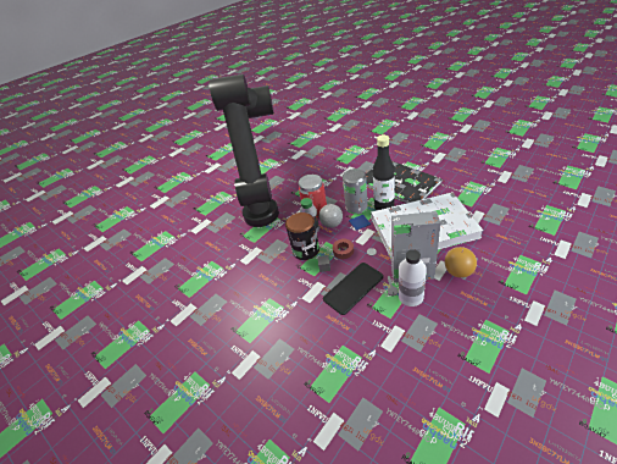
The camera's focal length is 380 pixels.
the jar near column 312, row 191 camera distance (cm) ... 105.8
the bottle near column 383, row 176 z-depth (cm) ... 100.8
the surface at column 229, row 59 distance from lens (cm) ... 225.4
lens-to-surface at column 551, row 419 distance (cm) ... 65.0
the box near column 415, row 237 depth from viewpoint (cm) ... 80.6
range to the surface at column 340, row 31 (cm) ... 238.9
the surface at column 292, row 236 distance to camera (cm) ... 95.6
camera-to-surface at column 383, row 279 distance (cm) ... 92.8
